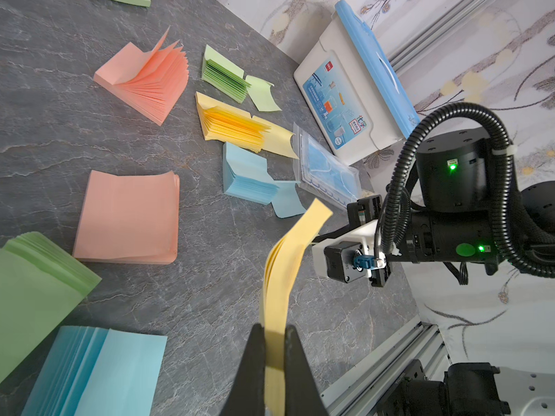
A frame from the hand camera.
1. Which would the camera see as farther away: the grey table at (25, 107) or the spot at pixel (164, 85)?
spot at pixel (164, 85)
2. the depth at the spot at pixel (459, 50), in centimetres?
68.2
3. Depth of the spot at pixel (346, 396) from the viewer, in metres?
0.332
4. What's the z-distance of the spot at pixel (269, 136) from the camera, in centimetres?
42.1
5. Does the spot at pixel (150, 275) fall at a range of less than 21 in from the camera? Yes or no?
yes
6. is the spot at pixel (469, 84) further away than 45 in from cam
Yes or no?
no
